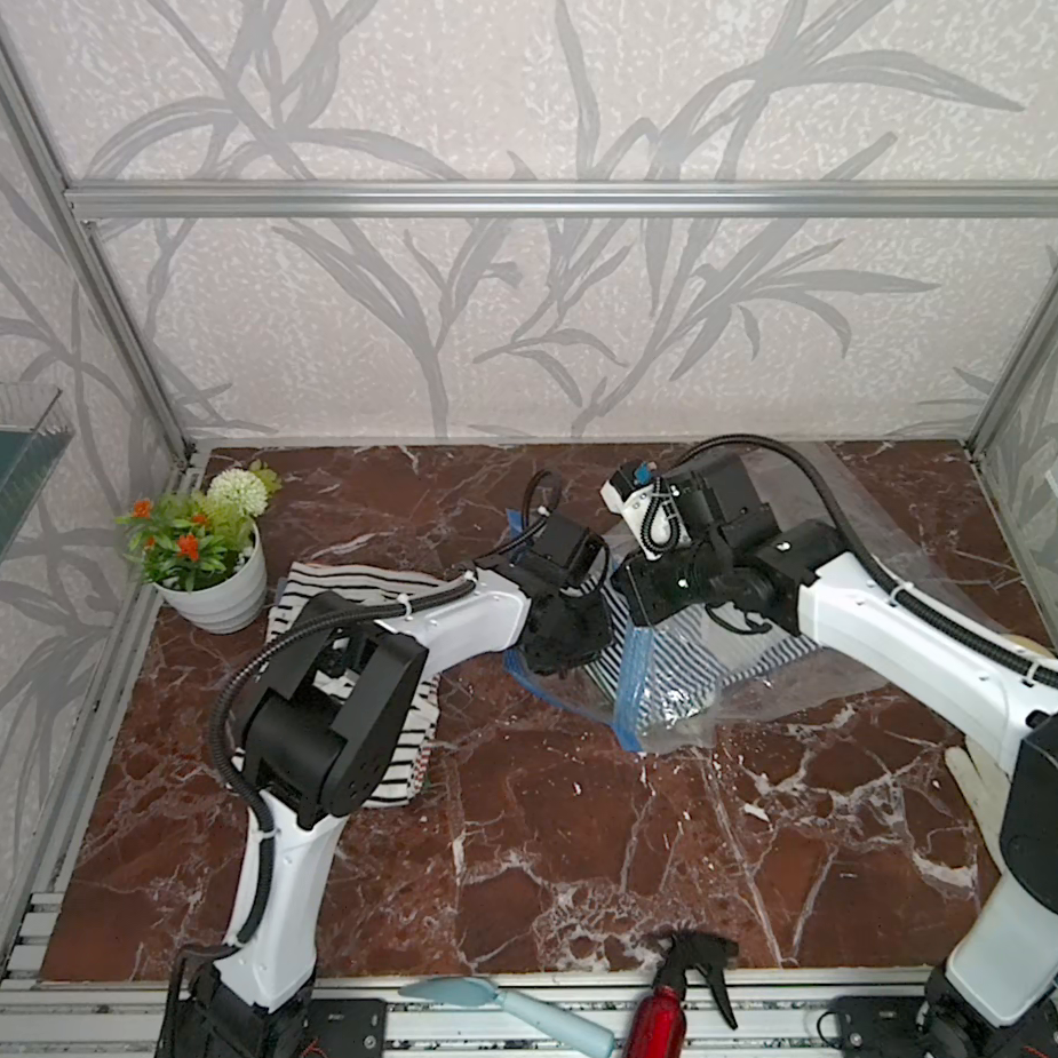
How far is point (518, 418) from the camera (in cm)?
124.4
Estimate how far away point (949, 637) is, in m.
0.54
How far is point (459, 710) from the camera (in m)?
0.97
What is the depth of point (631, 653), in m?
0.84
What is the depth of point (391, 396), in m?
1.21
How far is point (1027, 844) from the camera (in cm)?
49.0
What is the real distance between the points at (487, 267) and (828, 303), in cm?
44.7
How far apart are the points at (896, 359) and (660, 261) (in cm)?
38.0
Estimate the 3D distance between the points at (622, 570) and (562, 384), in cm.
49.9
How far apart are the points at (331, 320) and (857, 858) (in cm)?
89.2
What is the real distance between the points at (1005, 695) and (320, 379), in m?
0.96
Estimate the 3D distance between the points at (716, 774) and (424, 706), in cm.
32.6
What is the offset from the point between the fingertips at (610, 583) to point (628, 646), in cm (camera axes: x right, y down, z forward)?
1.6, 6.1, -2.8
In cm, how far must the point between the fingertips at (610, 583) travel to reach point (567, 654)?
9.2
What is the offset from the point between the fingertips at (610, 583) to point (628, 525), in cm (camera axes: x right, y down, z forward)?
1.1, -6.1, -8.4
